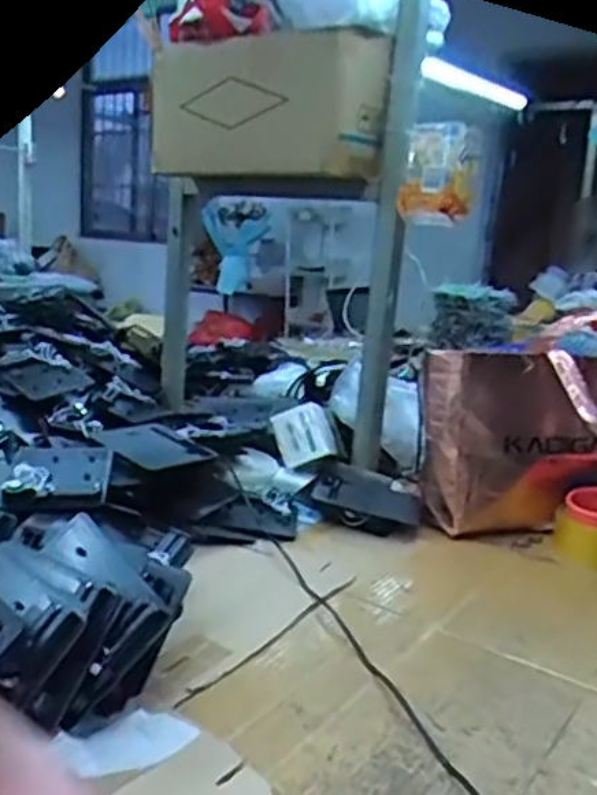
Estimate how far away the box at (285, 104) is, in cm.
110.7
